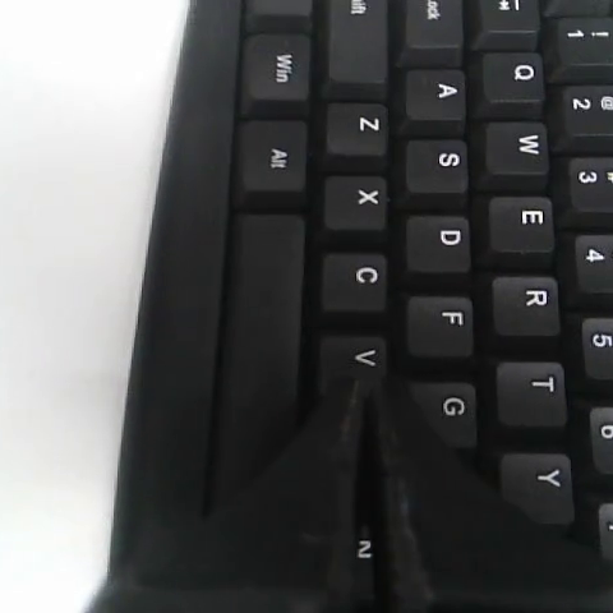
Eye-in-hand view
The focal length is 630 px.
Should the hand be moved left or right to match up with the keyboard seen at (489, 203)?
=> right
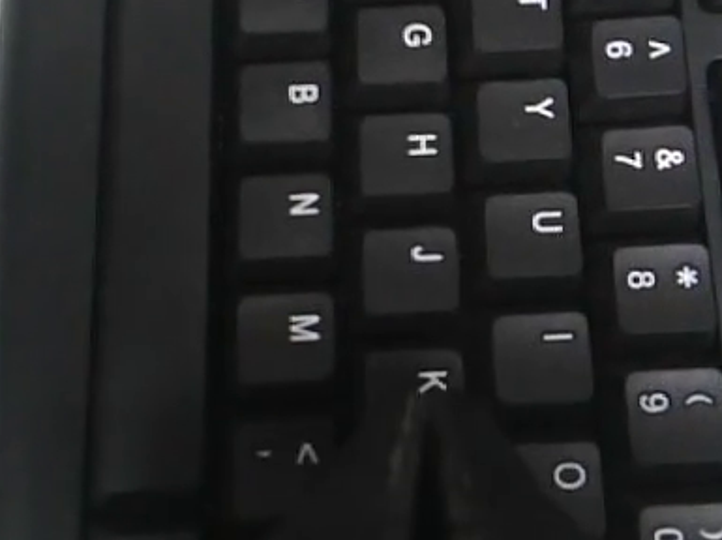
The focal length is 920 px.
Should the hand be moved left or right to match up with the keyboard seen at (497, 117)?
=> right
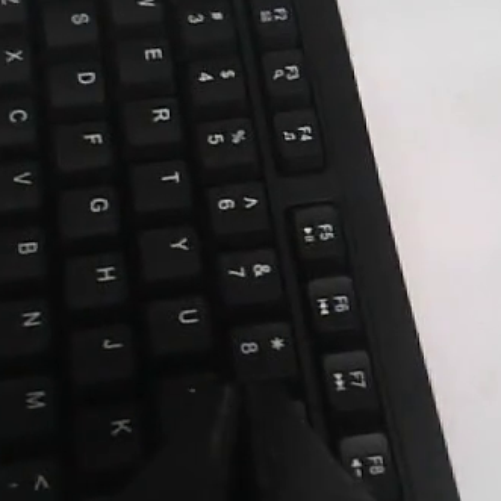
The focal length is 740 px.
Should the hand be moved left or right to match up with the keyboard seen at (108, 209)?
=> left
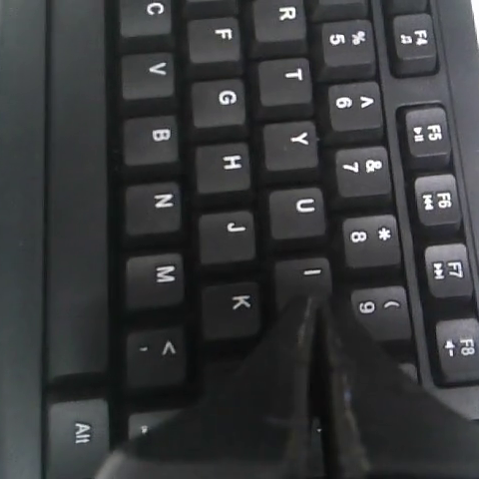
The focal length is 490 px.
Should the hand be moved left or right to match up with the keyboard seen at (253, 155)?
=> left
